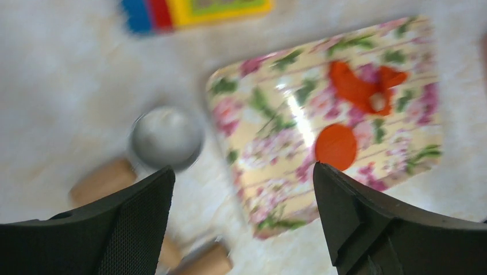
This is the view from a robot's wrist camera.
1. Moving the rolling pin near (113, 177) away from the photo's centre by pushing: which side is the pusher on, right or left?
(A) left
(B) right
B
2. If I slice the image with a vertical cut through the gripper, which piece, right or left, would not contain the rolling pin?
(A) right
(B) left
A
